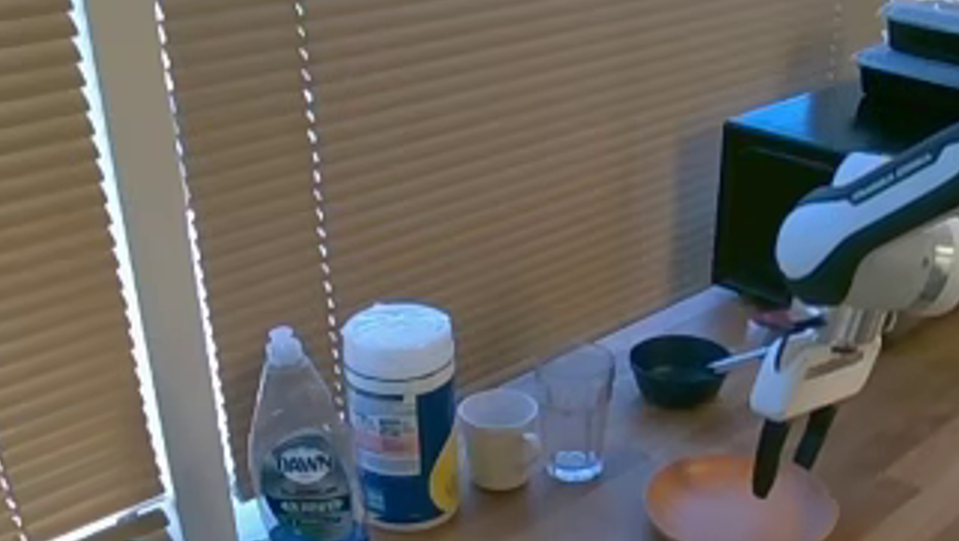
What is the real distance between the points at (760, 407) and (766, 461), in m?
0.081
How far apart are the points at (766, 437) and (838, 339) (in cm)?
11.8
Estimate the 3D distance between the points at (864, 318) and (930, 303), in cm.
9.5
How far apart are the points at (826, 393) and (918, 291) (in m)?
0.186
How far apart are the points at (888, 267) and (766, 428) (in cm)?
22.7
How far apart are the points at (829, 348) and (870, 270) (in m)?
0.163
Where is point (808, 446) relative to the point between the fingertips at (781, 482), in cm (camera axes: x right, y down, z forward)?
3.2, -3.7, 1.6
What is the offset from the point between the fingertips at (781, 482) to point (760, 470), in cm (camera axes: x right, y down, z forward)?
-3.2, -1.3, -4.5
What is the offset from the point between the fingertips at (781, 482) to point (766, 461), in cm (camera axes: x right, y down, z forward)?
-2.8, -2.2, -5.4
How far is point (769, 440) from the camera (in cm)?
118.7
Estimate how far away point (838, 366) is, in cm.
119.9
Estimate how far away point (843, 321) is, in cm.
113.7
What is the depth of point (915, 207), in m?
0.918
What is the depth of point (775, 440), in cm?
118.2
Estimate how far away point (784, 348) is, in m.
1.115
